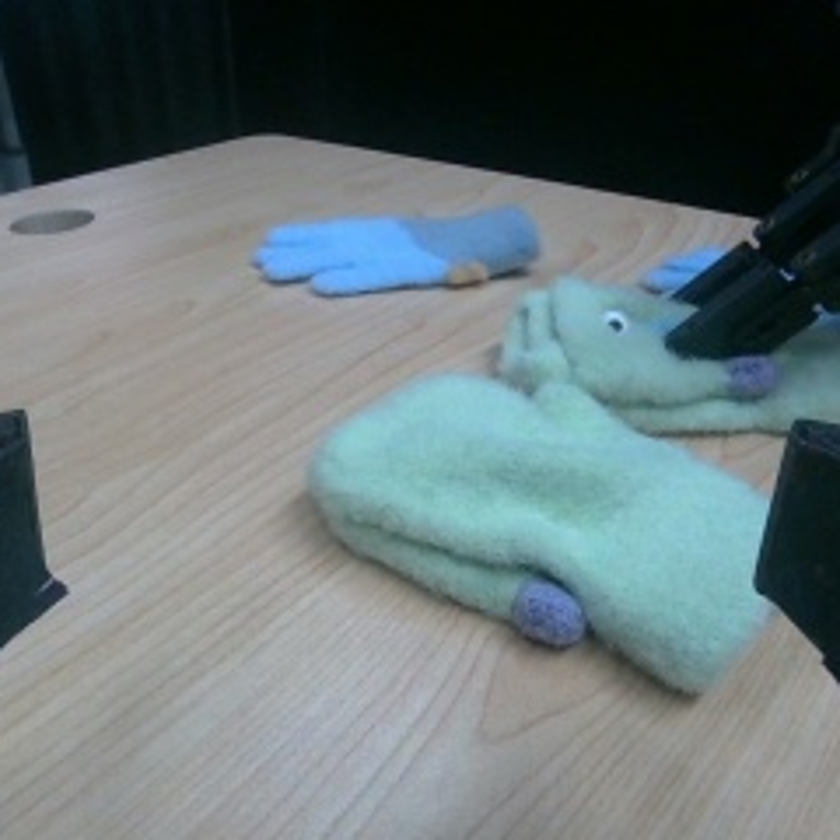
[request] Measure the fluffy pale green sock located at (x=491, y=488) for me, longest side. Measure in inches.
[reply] About 4.0 inches.
